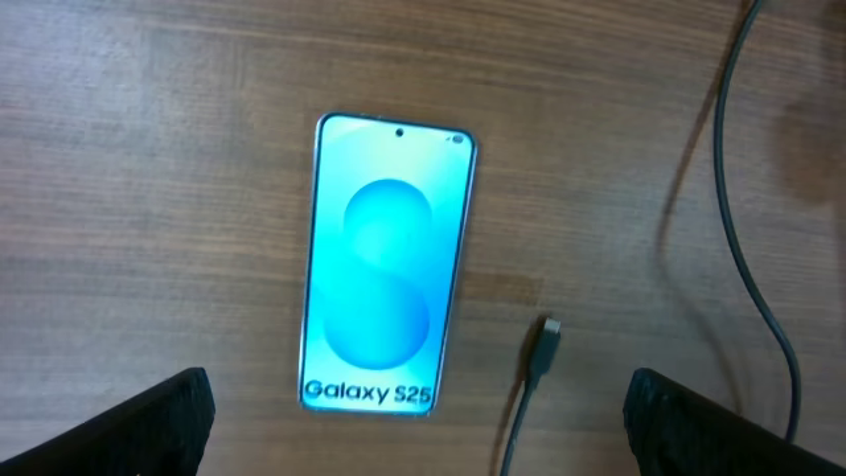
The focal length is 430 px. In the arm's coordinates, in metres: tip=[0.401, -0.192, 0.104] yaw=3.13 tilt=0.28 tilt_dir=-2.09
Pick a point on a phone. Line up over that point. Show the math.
Phone: at (394, 165)
Going straight down, the gripper lands at: (390, 261)
Error right in the image ~ 0.002 m
Error up in the image ~ 0.045 m
Image right, in the arm's axes = (cos(yaw), sin(yaw)) = (cos(3.13), sin(3.13)) = (-1.000, 0.012)
Image up, in the arm's axes = (-sin(yaw), cos(yaw)) = (-0.012, -1.000)
Move = error right * image right + error up * image up = 0.002 * (-1.000, 0.012) + 0.045 * (-0.012, -1.000) = (-0.003, -0.045) m
Goal = tip + move = (0.401, -0.192) + (-0.003, -0.045) = (0.398, -0.237) m
Distance to move = sqrt((-0.003)**2 + (-0.045)**2) = 0.045 m
Lined up to begin with (within 0.02 m)? 0.045 >= 0.02, so no
